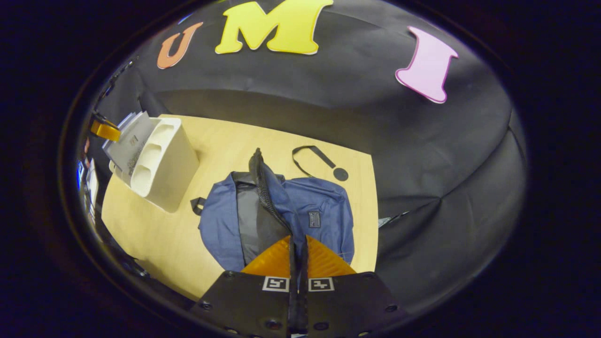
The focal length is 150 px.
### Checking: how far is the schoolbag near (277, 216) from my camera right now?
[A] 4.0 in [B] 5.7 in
[B]

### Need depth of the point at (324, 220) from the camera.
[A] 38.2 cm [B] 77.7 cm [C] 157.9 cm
[A]

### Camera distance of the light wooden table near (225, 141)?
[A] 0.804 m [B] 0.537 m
[B]

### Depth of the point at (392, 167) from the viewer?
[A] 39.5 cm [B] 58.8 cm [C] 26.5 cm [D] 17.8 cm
[B]

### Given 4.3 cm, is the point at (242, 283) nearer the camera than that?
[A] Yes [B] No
[B]

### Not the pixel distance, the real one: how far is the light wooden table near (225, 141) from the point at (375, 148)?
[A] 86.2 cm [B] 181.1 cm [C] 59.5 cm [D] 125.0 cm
[C]

